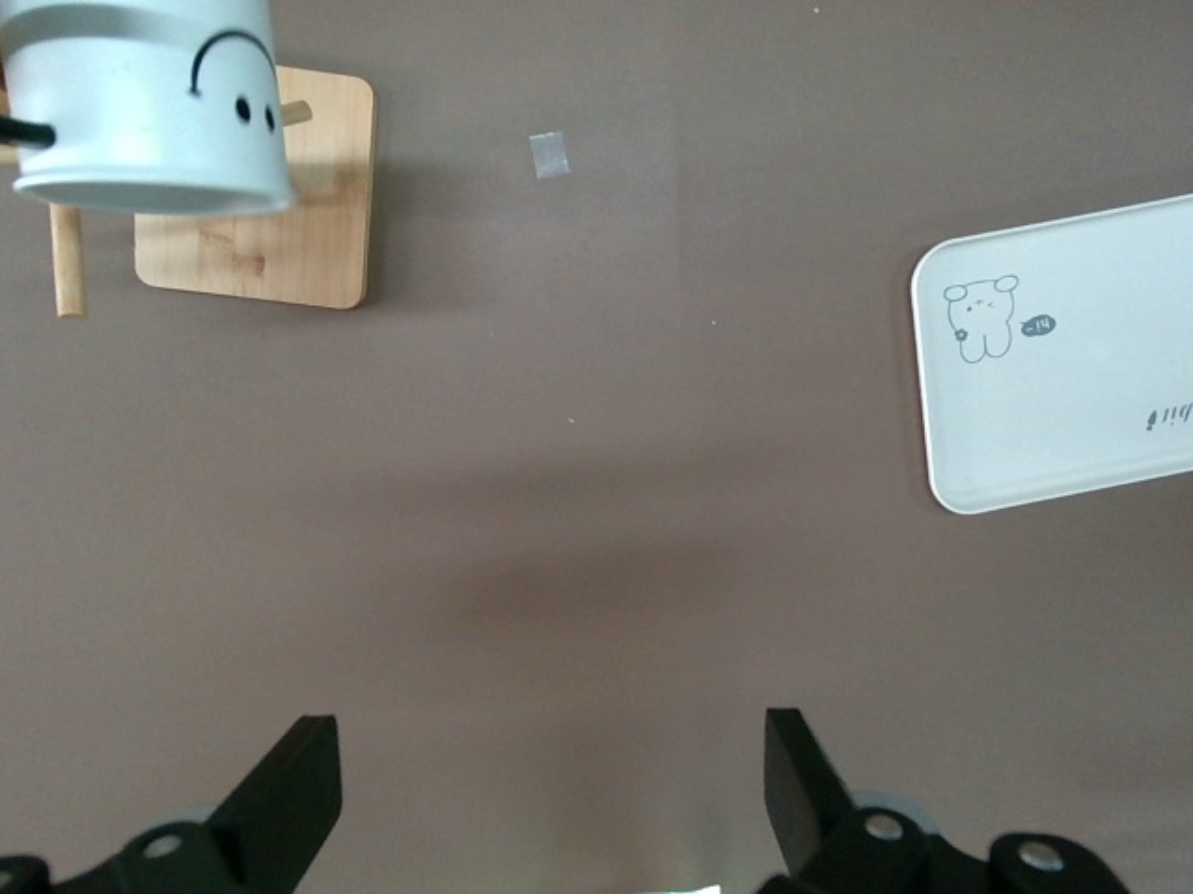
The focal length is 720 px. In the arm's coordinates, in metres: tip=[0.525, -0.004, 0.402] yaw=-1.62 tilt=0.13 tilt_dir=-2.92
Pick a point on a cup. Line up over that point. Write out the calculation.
Cup: at (146, 107)
Where the gripper would land: (569, 423)
Gap right in the picture ~ -0.140 m
Gap up in the picture ~ 0.164 m
Picture right, in the arm's axes = (cos(yaw), sin(yaw)) = (cos(-1.62), sin(-1.62)) = (-0.049, -0.999)
Picture up, in the arm's axes = (-sin(yaw), cos(yaw)) = (0.999, -0.049)
Move = gap right * picture right + gap up * picture up = -0.140 * (-0.049, -0.999) + 0.164 * (0.999, -0.049) = (0.171, 0.132) m
Target = tip + move = (0.525, -0.004) + (0.171, 0.132) = (0.696, 0.128) m
Distance to move = sqrt(0.171**2 + 0.132**2) = 0.216 m
Already lined up (within 0.02 m)? 0.216 >= 0.02, so no
